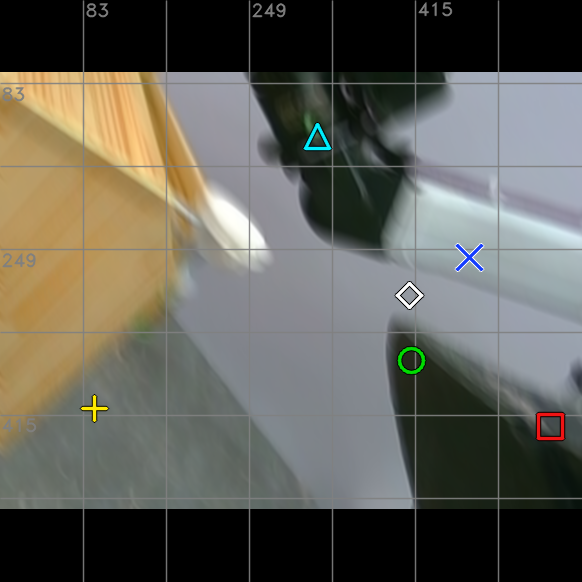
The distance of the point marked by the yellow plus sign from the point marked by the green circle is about 23.1 in.
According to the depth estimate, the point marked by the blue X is 19.5 in from the camera.
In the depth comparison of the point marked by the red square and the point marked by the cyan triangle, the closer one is the point marked by the red square.
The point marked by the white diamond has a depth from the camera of 35.6 in.
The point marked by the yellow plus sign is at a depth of 26.4 in.
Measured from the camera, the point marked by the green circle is 5.3 in away.
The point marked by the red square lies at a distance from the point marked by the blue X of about 16.2 in.
